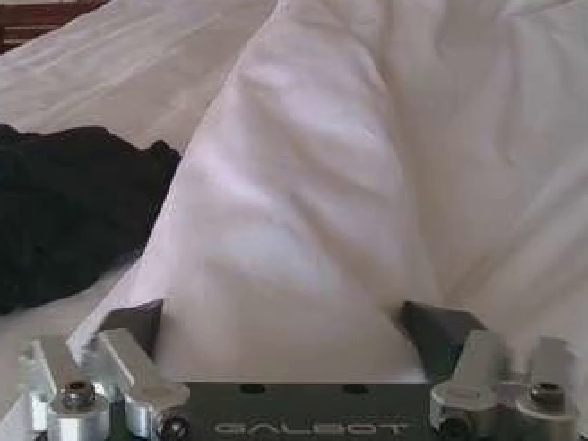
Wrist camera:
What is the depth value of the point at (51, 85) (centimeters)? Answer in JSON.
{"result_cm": 96.8}
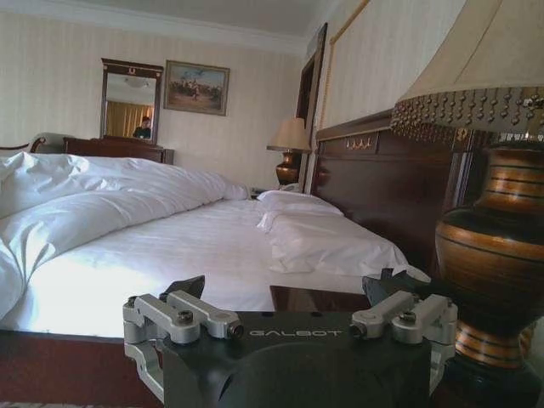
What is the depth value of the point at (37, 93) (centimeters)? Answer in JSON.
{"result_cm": 407.3}
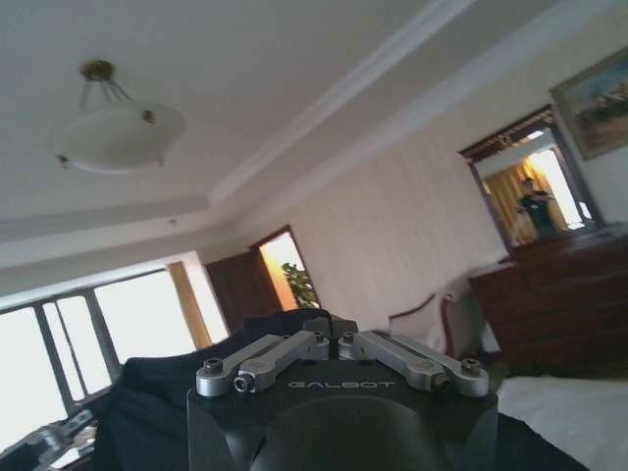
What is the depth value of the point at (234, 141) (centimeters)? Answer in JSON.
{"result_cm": 308.6}
